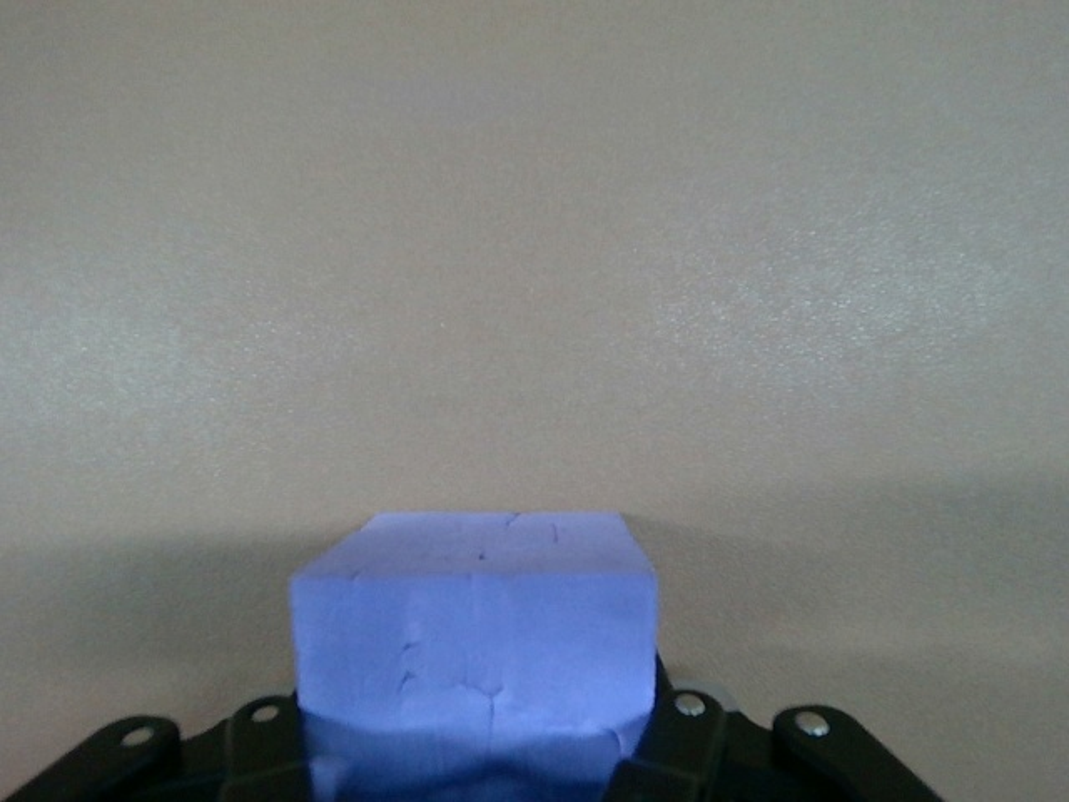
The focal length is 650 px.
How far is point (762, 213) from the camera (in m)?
0.168
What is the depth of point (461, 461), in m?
0.169
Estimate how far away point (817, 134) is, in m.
0.169
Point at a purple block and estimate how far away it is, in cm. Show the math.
Position in the image: (476, 644)
Edges: (296, 656), (653, 656)
Span in pixels = 653 - 296 = 357 px
Real span: about 5.7 cm
Depth = focal length * real span / span in pixels = 650 * 5.7 / 357 = 10.4 cm
